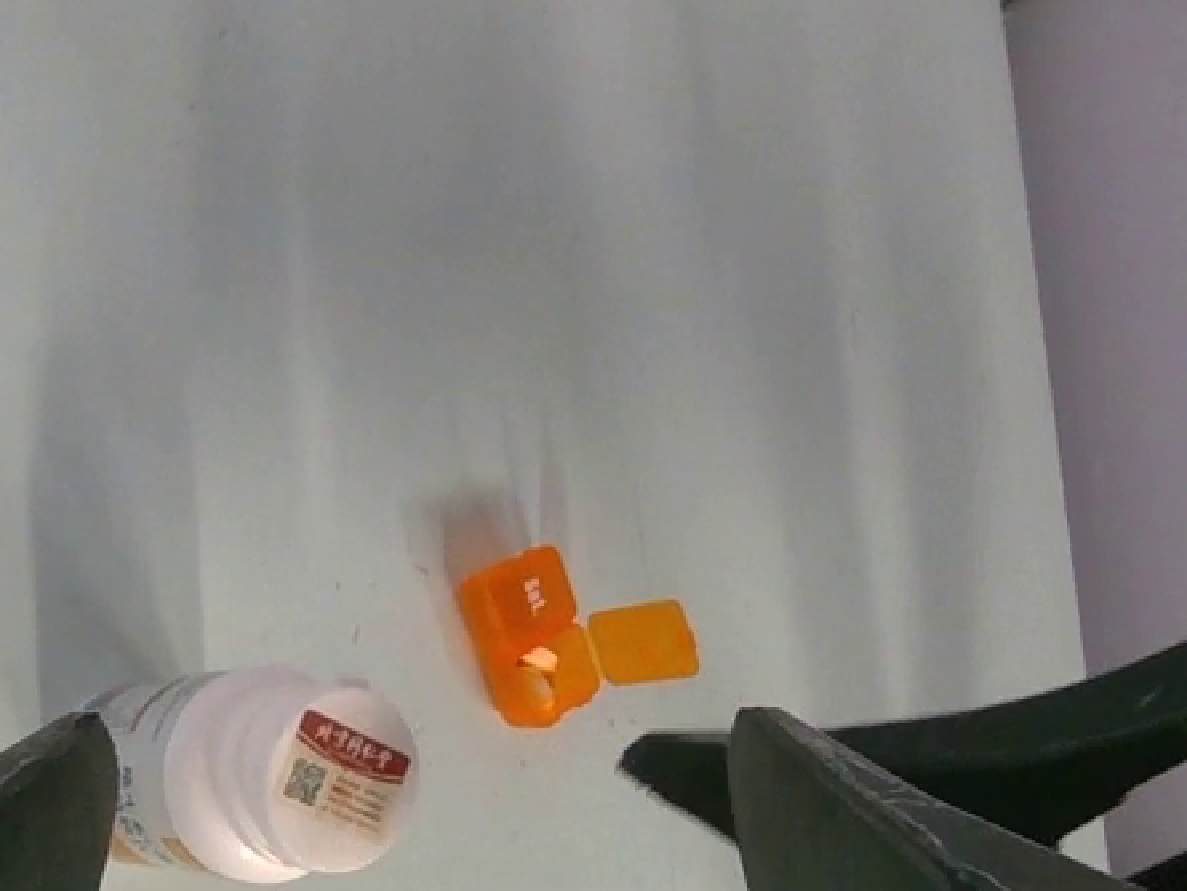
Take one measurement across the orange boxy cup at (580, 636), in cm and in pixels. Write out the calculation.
True size ≈ 5.4 cm
Edge pixels: (549, 548), (598, 686)
Size in pixels = √((598 - 549)² + (686 - 548)²) = 146 px
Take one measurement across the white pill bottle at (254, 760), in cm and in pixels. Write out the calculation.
True size ≈ 4.7 cm
Edge pixels: (243, 671), (271, 882)
Size in pixels = √((271 - 243)² + (882 - 671)²) = 213 px
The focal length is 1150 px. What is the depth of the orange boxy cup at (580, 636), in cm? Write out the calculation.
Depth = focal length · true size / size in pixels = 1150 · 5.4 / 146 = 42.5 cm
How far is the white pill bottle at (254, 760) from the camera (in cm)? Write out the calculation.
Depth = focal length · true size / size in pixels = 1150 · 4.7 / 213 = 25.4 cm
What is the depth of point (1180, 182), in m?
0.773
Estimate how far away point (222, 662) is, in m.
0.348
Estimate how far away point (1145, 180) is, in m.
0.789
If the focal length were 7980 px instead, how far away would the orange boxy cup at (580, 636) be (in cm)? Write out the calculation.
Depth = focal length · true size / size in pixels = 7980 · 5.4 / 146 = 295.2 cm
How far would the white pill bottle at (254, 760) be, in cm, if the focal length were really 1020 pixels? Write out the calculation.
Depth = focal length · true size / size in pixels = 1020 · 4.7 / 213 = 22.5 cm
